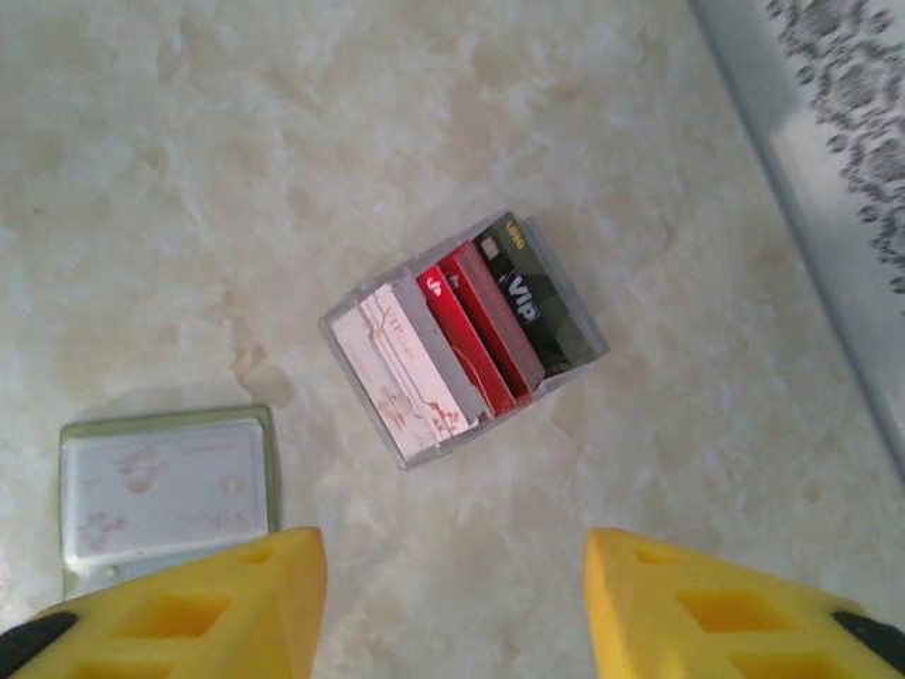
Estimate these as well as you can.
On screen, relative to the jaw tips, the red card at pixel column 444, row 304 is higher.
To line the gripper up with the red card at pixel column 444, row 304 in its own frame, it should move 0.004 meters to the left and 0.037 meters down.
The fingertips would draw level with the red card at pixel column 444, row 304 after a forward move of 0.208 meters.
